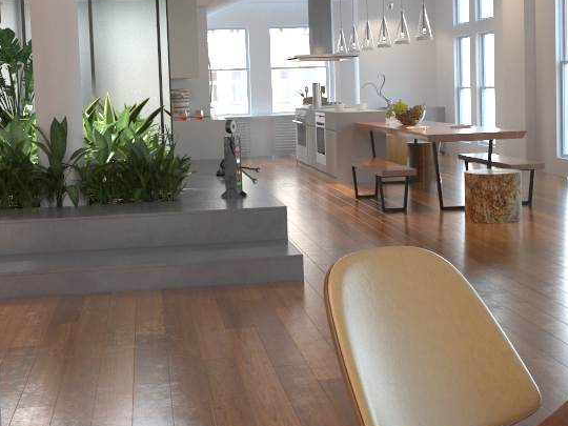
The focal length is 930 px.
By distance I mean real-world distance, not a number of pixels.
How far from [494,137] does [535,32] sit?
3900 mm

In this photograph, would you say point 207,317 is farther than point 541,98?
No

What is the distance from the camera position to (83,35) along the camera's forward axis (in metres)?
10.6

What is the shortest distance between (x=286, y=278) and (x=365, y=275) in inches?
129

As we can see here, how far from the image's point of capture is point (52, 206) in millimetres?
6573

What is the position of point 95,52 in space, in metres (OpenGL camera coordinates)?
(-2.18, 1.86, -10.68)

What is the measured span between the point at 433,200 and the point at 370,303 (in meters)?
6.90

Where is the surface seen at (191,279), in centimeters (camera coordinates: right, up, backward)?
(-54, -39, -553)

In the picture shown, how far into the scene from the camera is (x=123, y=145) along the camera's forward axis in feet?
24.7

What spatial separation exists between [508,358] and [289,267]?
3.27 m

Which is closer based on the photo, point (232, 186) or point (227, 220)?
point (227, 220)

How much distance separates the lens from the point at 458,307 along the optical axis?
2.42 metres

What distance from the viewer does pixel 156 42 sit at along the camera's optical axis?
35.3 feet

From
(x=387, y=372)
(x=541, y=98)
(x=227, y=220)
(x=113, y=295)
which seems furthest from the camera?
(x=541, y=98)

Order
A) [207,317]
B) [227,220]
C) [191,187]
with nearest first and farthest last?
[207,317] < [227,220] < [191,187]

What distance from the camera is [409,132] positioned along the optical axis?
28.2 feet

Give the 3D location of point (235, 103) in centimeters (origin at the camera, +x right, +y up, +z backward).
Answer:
(-82, 183, -1552)

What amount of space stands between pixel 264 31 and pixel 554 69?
581 cm

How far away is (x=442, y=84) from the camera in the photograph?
15.0 meters

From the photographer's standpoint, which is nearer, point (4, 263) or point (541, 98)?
point (4, 263)

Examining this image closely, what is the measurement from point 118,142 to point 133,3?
3.57 metres

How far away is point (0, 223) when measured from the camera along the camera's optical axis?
5.91 meters

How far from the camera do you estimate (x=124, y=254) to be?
583 cm
